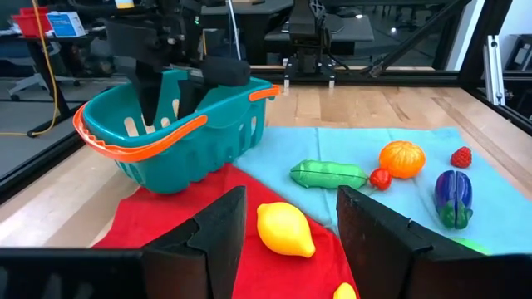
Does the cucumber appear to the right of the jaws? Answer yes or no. Yes.
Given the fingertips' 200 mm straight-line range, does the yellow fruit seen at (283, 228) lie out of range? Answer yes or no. No.
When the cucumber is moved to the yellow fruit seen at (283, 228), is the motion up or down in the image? Down.
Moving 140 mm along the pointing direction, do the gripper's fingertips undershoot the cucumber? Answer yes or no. Yes.
